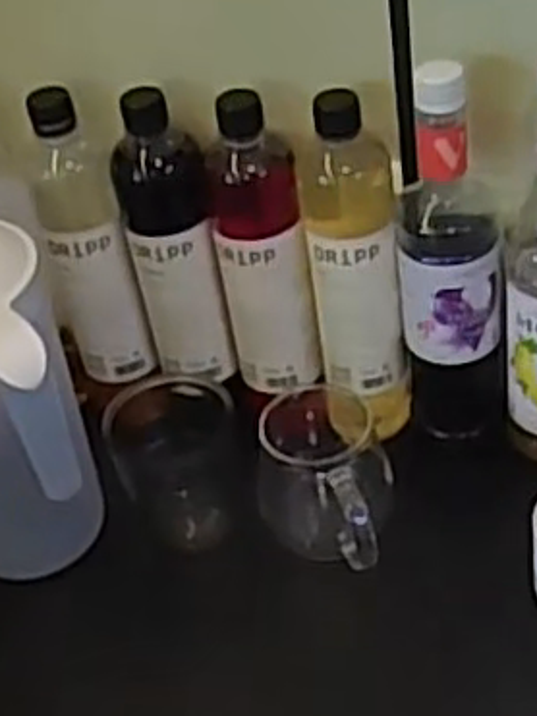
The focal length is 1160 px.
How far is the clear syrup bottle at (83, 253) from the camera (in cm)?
85.6
